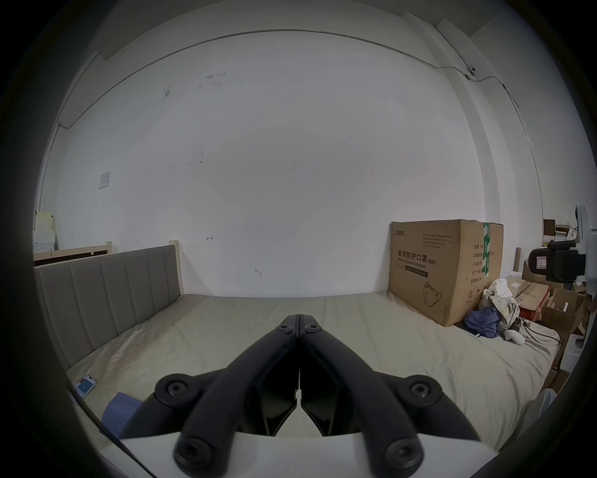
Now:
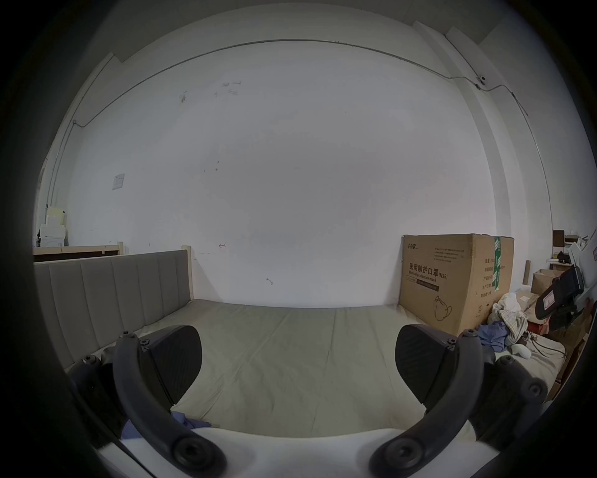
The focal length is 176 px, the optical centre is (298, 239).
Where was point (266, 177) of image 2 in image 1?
[251, 168]
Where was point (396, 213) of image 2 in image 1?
[383, 200]
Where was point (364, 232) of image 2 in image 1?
[351, 219]
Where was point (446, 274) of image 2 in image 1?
[435, 260]
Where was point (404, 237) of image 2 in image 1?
[392, 224]
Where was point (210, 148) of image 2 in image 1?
[194, 141]
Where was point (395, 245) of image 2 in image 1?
[382, 232]
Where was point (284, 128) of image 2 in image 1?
[269, 117]
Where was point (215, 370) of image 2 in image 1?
[207, 364]
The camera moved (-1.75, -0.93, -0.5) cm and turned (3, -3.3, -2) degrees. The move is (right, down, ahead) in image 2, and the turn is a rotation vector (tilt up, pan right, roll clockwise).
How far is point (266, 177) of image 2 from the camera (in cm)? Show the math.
Same point in image 1: (251, 168)
Lens distortion: too large to triangulate
Estimated depth ≈ 112.7 cm
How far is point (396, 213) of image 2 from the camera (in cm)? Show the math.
Same point in image 1: (383, 200)
Lens distortion: too large to triangulate
Estimated depth ≈ 112.2 cm
